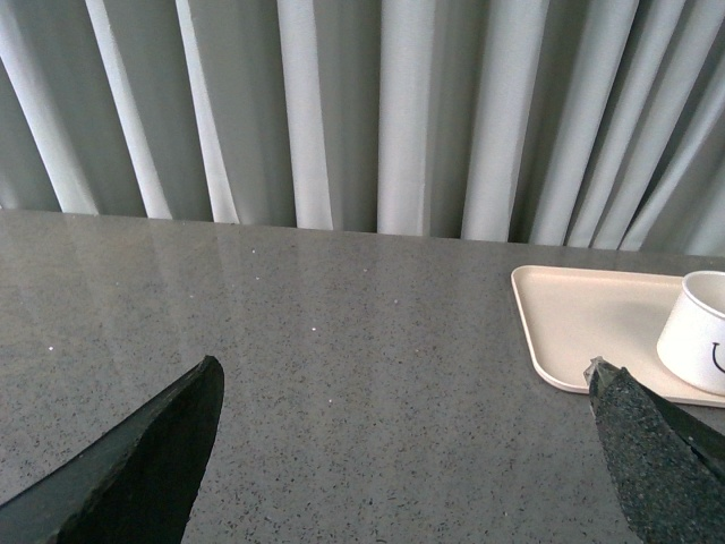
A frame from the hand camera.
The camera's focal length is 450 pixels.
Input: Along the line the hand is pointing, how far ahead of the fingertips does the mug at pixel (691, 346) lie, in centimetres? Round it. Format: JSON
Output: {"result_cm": 24}
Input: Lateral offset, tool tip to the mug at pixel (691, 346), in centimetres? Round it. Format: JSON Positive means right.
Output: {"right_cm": 29}
